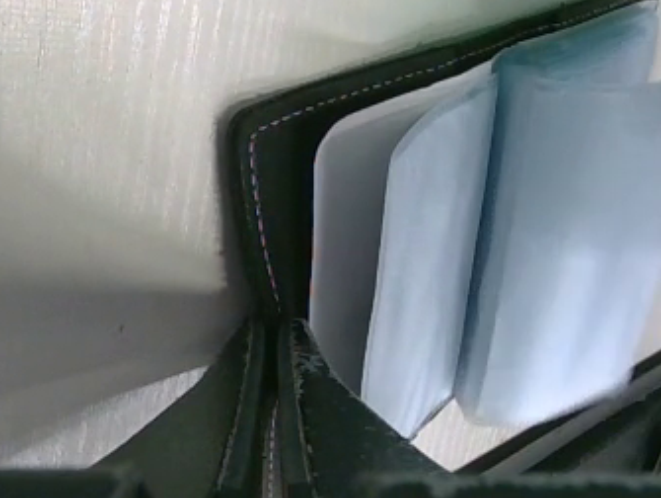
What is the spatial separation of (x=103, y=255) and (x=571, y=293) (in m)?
0.12

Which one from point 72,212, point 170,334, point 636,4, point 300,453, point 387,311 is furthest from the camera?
point 636,4

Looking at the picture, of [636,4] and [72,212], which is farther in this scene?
[636,4]

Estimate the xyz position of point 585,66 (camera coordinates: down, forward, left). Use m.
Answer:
(-0.044, 0.175, -0.062)

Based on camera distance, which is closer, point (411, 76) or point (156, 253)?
point (156, 253)

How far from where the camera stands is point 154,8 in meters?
0.10

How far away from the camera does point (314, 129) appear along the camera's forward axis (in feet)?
0.42

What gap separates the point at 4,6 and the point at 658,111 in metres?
0.14

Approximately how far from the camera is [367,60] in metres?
0.14

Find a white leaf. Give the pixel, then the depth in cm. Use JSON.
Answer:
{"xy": [350, 208], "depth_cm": 14.0}

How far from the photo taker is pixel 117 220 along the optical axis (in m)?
0.11

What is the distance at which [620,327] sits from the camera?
0.21m

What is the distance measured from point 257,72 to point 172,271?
0.123 feet

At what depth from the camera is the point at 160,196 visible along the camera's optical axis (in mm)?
118

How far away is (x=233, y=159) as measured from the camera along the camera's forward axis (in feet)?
0.41

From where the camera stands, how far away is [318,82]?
0.13 metres

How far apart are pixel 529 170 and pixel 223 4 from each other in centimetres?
8.6

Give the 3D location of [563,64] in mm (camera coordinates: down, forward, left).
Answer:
(-43, 169, -55)
